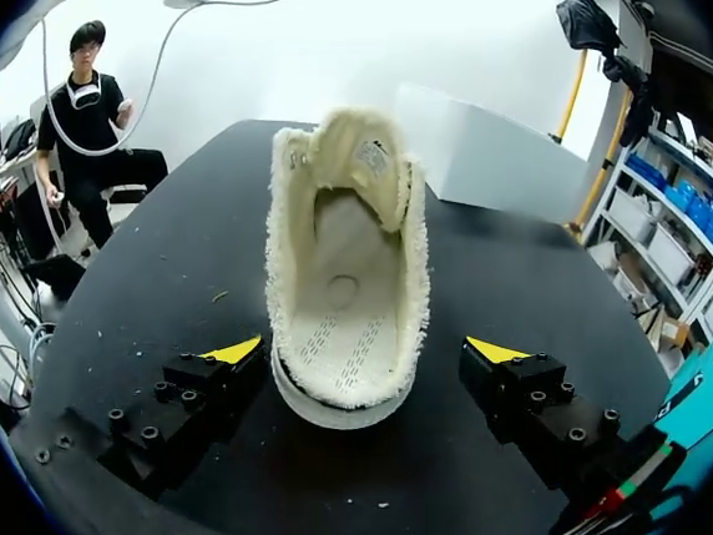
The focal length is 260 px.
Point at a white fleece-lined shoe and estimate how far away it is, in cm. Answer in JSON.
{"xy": [347, 288], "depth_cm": 17.5}
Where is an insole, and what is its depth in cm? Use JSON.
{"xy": [344, 322], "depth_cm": 15.2}
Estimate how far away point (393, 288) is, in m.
0.18
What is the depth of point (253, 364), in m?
0.09
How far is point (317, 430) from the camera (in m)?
0.11
